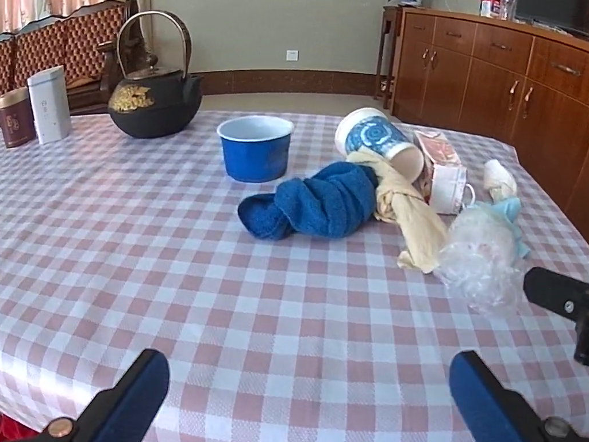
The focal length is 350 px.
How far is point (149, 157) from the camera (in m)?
0.410
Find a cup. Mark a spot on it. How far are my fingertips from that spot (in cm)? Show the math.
Where the fingertips would meet: pixel (305, 346), depth: about 13.1 cm
Cup: pixel (257, 143), depth: about 32.6 cm
Forward = object depth - fingertip depth = 32.6 - 13.1 = 19.5 cm
Right of the fingertips: about -4.7 cm
Down from the fingertips: about -14.2 cm
Distance = sqrt(forward^2 + right^2 + down^2) = sqrt(19.5^2 + (-4.7)^2 + (-14.2)^2) = 24.6 cm
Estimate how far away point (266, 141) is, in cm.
32.8
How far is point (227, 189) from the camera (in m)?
0.346
